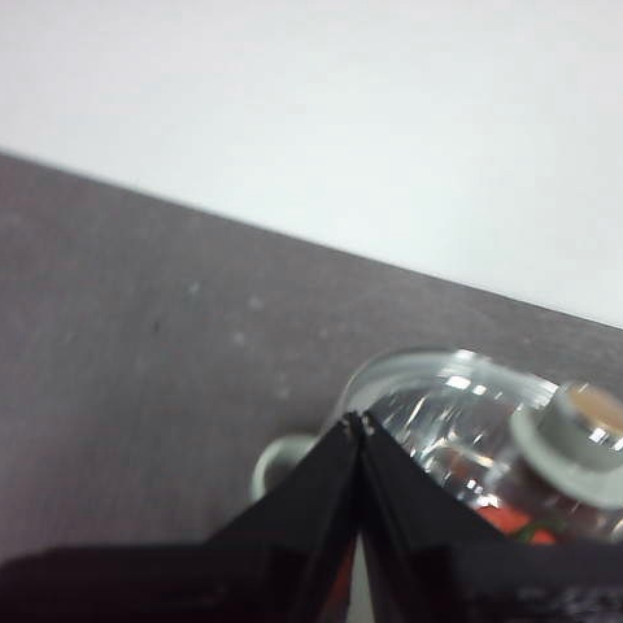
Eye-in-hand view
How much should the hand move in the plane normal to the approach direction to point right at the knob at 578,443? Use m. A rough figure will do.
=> Right by 0.10 m / down by 0.09 m
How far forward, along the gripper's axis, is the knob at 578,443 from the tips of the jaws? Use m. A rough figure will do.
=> About 0.13 m
